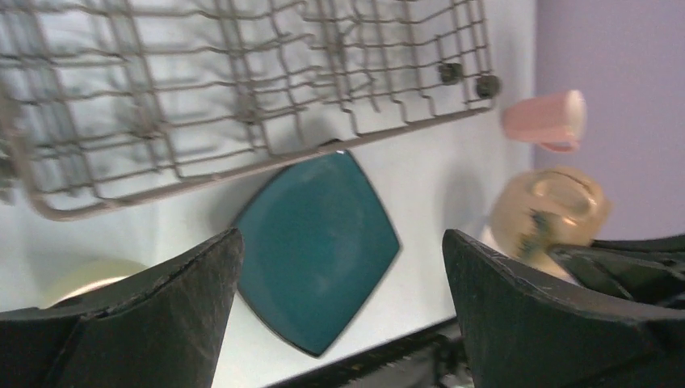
**Question:** Which of the image's two halves, left or right, should you print if you want the tan mug @ (x=552, y=205) out of the print?
**Answer:** left

**Question:** Of the right or left border of the picture, which does the tan mug @ (x=552, y=205) sit nearer to?
**Answer:** right

**Question:** If the photo were mistakenly rotated 180 degrees and then flipped top-to-bottom, which side of centre would the rack @ (x=170, y=97) be on, left or right?
**Answer:** right

